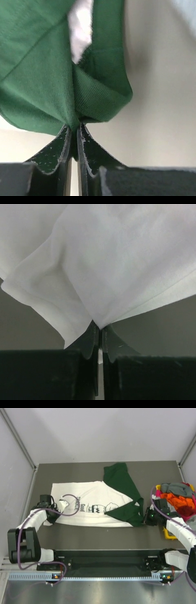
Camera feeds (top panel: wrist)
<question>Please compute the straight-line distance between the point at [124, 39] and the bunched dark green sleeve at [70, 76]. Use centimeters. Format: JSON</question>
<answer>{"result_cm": 5.4}</answer>
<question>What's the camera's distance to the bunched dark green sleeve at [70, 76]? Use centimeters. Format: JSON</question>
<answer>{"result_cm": 14.5}</answer>
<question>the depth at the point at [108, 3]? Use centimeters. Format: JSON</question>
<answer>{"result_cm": 14.8}</answer>
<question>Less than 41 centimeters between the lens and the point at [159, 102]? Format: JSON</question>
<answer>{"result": true}</answer>
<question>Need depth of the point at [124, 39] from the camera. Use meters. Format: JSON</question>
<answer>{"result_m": 0.160}</answer>
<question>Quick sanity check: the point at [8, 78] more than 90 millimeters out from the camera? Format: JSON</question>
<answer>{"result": true}</answer>
